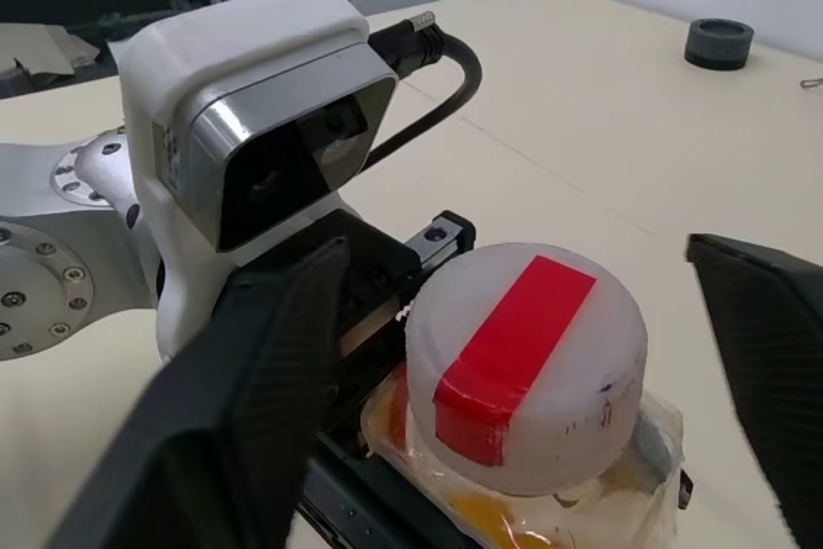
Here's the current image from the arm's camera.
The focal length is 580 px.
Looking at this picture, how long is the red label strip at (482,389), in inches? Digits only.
1.5
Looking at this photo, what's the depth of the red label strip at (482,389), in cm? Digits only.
9.1
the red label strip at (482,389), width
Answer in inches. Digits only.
0.5
